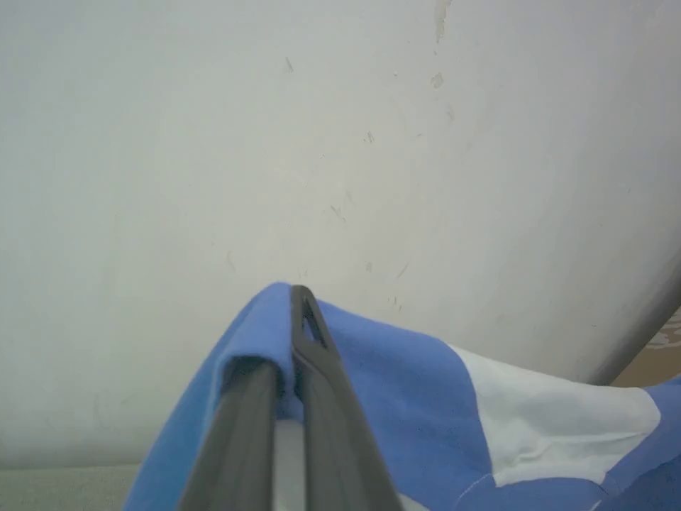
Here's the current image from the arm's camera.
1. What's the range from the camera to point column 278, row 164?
386 mm
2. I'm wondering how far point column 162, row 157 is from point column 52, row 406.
361 mm
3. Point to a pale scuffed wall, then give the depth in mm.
column 203, row 141, 342 mm
